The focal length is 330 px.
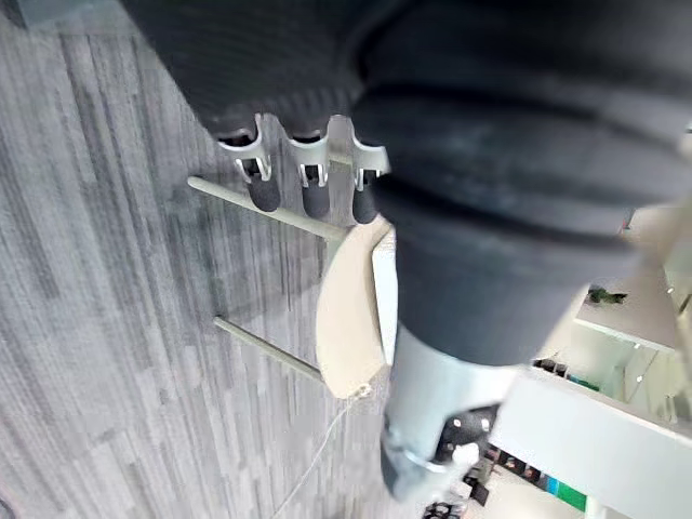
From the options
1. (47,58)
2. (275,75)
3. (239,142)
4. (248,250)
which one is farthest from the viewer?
(248,250)

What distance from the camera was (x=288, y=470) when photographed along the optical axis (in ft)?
4.361

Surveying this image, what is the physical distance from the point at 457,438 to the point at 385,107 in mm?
80

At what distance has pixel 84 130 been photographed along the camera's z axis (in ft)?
1.747

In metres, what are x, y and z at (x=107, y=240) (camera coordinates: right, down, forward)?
(-0.459, -0.054, 0.608)

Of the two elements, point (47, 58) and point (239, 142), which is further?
point (47, 58)

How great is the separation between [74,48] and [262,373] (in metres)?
0.870

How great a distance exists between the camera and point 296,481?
1.407 meters

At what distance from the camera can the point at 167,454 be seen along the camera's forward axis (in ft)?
2.808

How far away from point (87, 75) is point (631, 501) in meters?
2.733

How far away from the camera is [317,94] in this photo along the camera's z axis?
0.088 metres

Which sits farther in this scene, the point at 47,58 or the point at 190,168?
the point at 190,168

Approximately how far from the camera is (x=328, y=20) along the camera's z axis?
0.071m

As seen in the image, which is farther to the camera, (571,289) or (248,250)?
(248,250)

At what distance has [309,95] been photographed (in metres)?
0.089

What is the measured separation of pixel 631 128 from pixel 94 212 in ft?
2.400

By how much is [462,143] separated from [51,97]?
0.682 m

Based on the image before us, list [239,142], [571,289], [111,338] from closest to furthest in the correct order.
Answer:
[571,289] → [239,142] → [111,338]

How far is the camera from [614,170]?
6.2 cm

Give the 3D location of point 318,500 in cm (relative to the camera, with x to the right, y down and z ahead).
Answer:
(-17.9, 114.1, 162.2)

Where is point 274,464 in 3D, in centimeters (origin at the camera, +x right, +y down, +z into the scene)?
(-30.2, 73.2, 123.1)

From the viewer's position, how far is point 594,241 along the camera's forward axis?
0.231 feet

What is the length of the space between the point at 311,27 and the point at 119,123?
0.666 metres
